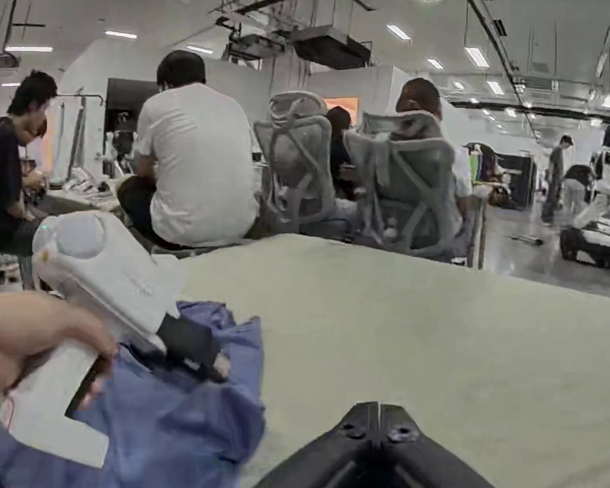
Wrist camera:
Prompt: What's the straight distance from the point at x=176, y=342 over to the point at x=279, y=86? Measure in feet. Tell me briefly.
Response: roughly 26.7 feet

Prompt: What's the straight distance from the point at x=600, y=277 over to the point at x=144, y=75? Measure in feet. Tell me briefly.
Response: roughly 26.3 feet

Prompt: What's the straight distance from the point at x=444, y=63 over to the point at x=561, y=458? Measure in feet. Tell me briefly.
Response: roughly 28.2 feet

Prompt: Is the point at x=273, y=307 or the point at x=144, y=75 the nearer one? Tell me briefly.
Response: Going with the point at x=273, y=307.

Prompt: Which is further off, the point at x=279, y=86 or the point at x=561, y=458? Tell me briefly.
Response: Farther: the point at x=279, y=86

